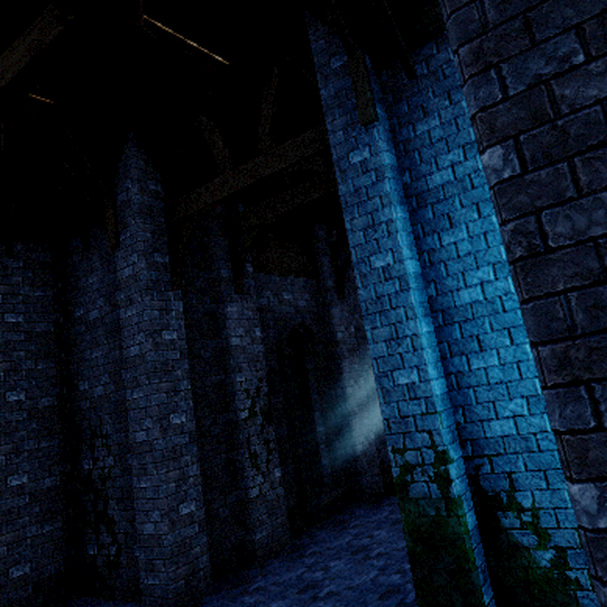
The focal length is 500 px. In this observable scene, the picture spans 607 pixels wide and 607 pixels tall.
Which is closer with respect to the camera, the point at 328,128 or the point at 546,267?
the point at 546,267

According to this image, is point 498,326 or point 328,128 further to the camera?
point 328,128

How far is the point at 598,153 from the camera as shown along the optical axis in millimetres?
1987

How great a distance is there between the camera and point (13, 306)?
36.0ft

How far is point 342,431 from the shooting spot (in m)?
13.5

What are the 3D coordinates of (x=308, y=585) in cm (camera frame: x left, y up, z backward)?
(-15, -445, -846)

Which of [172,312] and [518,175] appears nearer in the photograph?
[518,175]

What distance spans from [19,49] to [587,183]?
5628 mm

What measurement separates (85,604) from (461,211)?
9.73m

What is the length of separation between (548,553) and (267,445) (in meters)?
6.50

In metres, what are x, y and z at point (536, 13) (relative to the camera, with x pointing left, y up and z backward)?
(-1.11, 1.38, -2.15)

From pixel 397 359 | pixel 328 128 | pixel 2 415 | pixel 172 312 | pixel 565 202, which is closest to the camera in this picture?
pixel 565 202

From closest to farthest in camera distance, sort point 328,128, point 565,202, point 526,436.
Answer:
point 565,202, point 526,436, point 328,128

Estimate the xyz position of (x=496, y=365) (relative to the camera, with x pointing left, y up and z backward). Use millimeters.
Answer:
(-2269, -704, -5659)

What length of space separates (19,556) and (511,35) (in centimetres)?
1162

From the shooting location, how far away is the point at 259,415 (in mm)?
10925

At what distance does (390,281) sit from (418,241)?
66 cm

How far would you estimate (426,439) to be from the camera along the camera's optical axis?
590cm

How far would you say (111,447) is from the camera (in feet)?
33.9

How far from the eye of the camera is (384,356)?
6269 mm

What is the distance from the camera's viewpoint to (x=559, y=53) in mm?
2085

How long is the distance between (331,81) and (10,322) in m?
8.18

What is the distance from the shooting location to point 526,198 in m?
2.18
